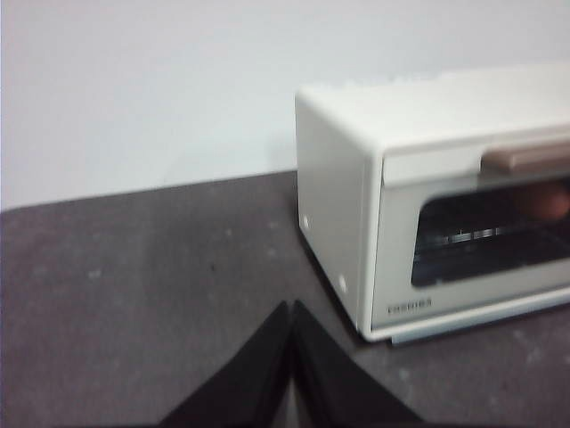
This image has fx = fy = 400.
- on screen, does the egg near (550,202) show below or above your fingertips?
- above
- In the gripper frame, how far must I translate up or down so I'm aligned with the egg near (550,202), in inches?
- 1.4 inches down
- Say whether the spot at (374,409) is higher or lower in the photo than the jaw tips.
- lower
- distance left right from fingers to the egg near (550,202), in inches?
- 8.2 inches to the right
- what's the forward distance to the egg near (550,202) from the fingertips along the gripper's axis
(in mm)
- 205 millimeters
